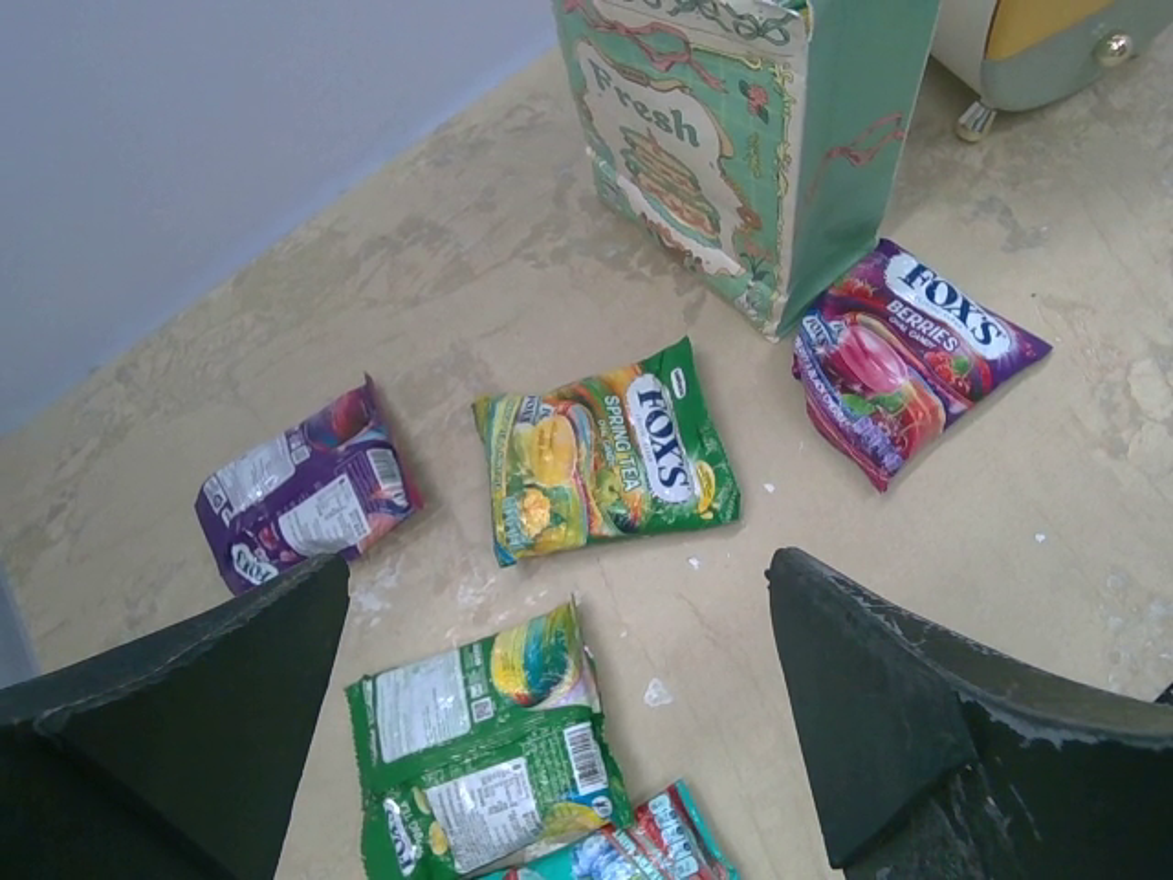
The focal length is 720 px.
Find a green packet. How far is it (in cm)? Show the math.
Pixel: (609, 457)
Opposite edges: (489, 473), (716, 428)
Apparent size = √((716 − 489)² + (473 − 428)²) = 231 px
Physical size ≈ 15.5 cm
Distance = focal length × physical size ÷ apparent size = 720 × 15.5 ÷ 231 = 48.3 cm
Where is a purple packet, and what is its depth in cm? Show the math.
Pixel: (319, 490)
Opposite edges: (216, 558), (393, 446)
Apparent size = √((393 − 216)² + (558 − 446)²) = 209 px
Physical size ≈ 15.0 cm
Distance = focal length × physical size ÷ apparent size = 720 × 15.0 ÷ 209 = 51.7 cm
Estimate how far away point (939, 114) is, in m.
0.577
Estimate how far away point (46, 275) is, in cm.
56.8
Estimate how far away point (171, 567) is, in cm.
53.0
